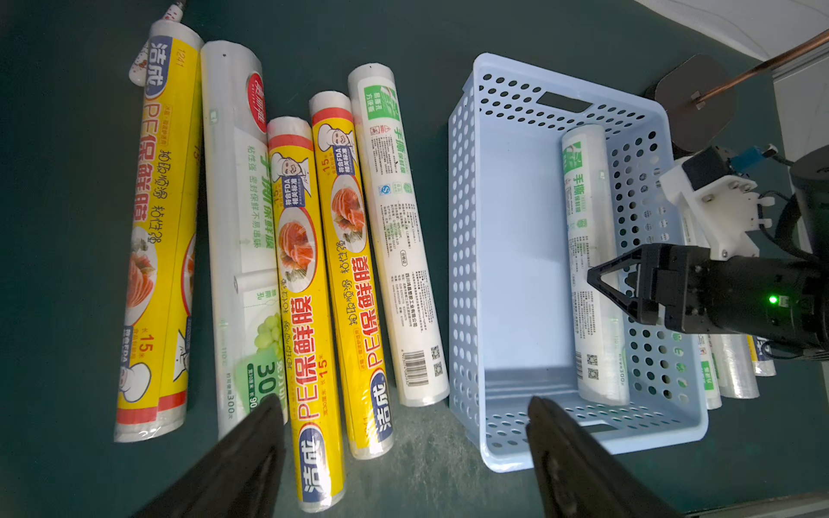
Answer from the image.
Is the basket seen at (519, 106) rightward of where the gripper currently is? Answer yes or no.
yes

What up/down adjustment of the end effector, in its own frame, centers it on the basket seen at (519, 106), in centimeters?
up 7.6 centimetres

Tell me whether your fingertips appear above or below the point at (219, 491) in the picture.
above

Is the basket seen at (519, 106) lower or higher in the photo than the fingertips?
higher

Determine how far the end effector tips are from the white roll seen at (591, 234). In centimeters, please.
30.7 centimetres

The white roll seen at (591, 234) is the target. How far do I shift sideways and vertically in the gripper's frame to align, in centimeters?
right 19.9 centimetres; down 4.1 centimetres

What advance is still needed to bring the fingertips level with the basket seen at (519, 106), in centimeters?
29.9 centimetres

